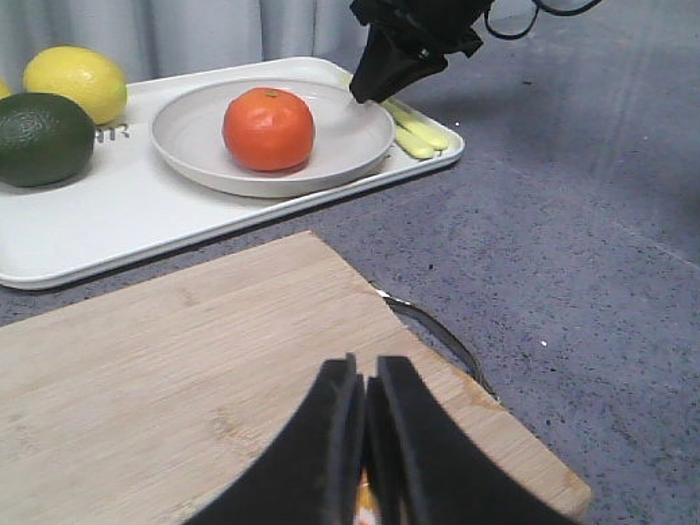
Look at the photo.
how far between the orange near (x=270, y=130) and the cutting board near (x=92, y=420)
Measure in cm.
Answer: 25.2 cm
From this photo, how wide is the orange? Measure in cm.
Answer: 6.9 cm
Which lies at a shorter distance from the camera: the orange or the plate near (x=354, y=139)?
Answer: The orange
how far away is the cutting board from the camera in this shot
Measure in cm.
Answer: 30.7 cm
